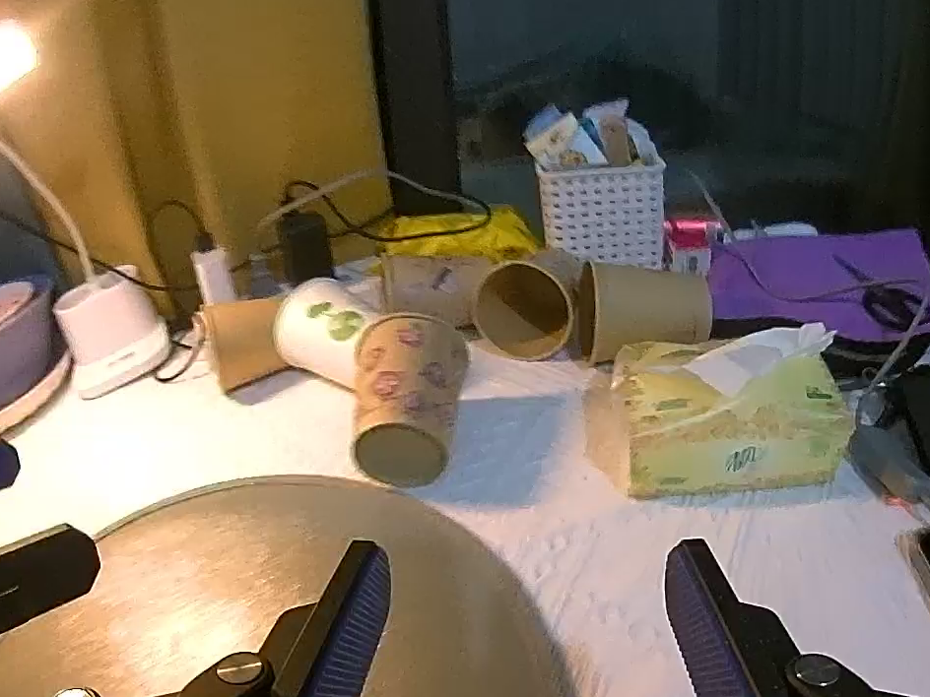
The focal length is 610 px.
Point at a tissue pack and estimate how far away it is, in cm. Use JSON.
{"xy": [726, 418], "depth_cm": 28.6}
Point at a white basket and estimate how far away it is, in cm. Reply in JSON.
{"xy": [601, 210], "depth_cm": 45.6}
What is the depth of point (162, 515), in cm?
31.4
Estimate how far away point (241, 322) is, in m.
0.402
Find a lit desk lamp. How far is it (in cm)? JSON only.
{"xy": [110, 338], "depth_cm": 45.4}
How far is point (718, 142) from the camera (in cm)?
68.8
